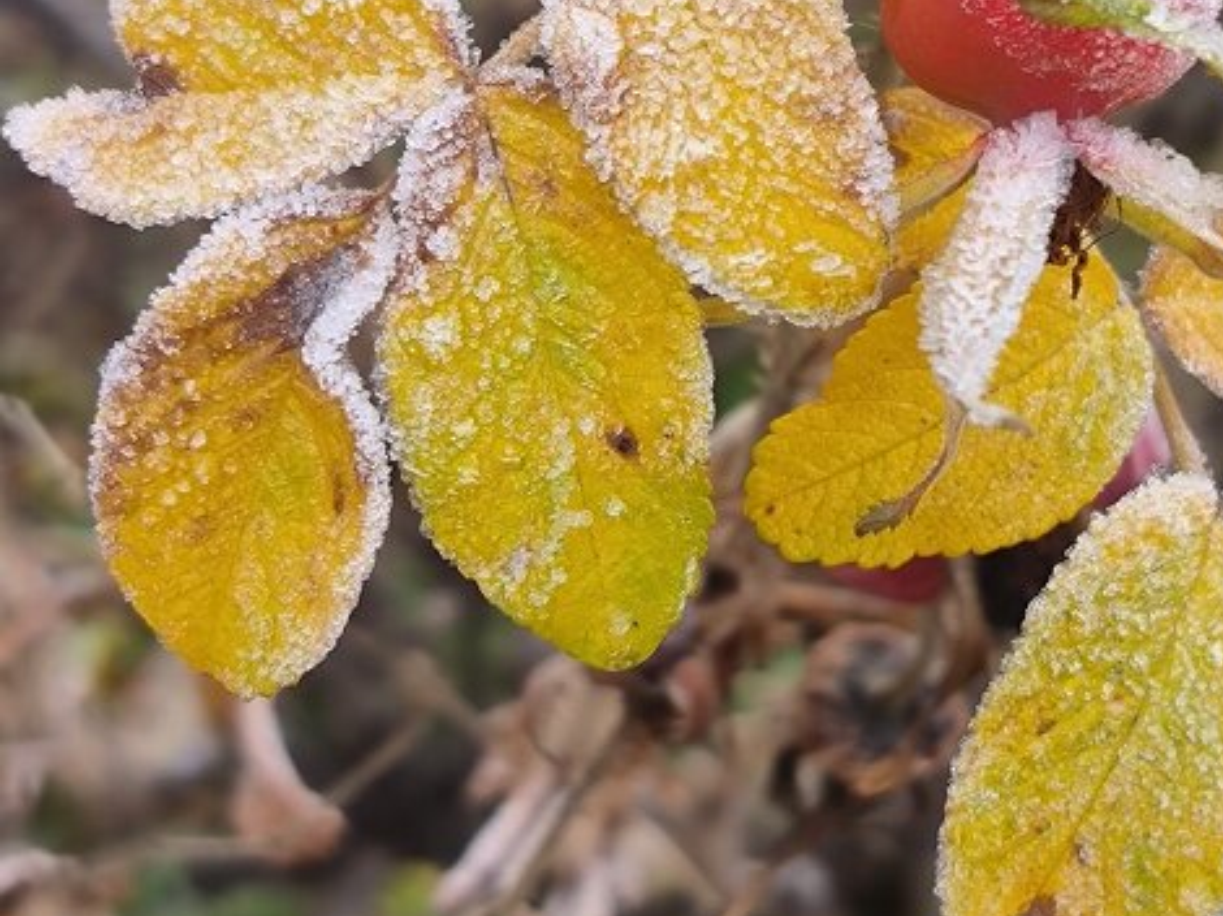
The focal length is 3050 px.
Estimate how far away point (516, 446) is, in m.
0.203
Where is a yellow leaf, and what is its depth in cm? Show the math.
Location: (547, 383)
Opposite edges: (480, 92), (620, 664)
Span in pixels = √((620 − 480)² + (664 − 92)²) = 589 px
Actual span ≈ 3.9 cm
Distance from the camera = focal length × actual span / span in pixels = 3050 × 3.9 / 589 = 20.2 cm
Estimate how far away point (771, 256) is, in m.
0.198
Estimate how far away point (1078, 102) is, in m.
0.208
